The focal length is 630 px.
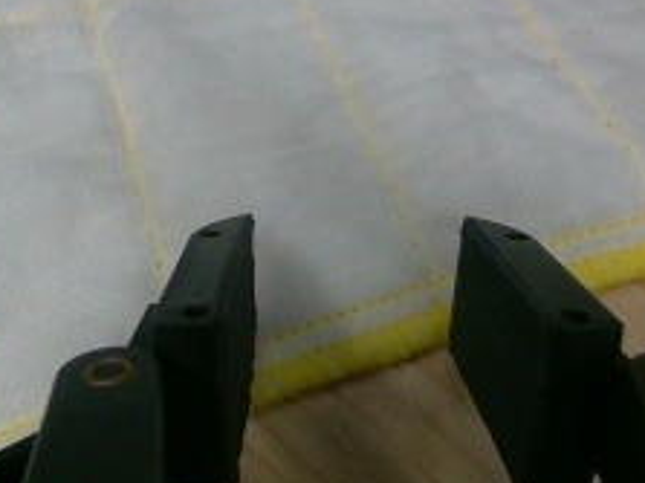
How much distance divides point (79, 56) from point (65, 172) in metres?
0.03

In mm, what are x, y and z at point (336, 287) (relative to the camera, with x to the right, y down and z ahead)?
(3, 9, 117)

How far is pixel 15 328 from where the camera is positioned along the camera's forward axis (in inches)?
4.33

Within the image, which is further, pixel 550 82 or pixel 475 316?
pixel 550 82

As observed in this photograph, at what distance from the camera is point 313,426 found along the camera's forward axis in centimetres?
10.7

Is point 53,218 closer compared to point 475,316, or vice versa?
point 475,316

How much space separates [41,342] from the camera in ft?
0.36

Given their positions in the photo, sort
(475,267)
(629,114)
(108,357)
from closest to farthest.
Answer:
(108,357) → (475,267) → (629,114)

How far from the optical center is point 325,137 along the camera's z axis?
130 mm

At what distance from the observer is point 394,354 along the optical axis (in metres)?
0.11

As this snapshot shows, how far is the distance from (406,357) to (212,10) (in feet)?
0.29

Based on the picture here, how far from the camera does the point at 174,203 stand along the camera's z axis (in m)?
0.12

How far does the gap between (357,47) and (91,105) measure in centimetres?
5.9

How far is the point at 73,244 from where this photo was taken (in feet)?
0.39

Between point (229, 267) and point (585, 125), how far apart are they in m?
0.09

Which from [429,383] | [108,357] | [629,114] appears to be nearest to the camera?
[108,357]

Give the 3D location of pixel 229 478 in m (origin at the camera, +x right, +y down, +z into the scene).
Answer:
(-0.011, 0.028, 0.073)

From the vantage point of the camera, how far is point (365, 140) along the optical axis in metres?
0.13

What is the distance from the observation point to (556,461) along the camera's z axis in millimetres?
74

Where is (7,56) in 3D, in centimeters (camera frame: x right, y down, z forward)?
(-7.0, -4.1, 13.6)

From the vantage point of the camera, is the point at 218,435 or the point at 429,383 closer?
the point at 218,435

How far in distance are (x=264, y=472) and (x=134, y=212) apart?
0.05 meters
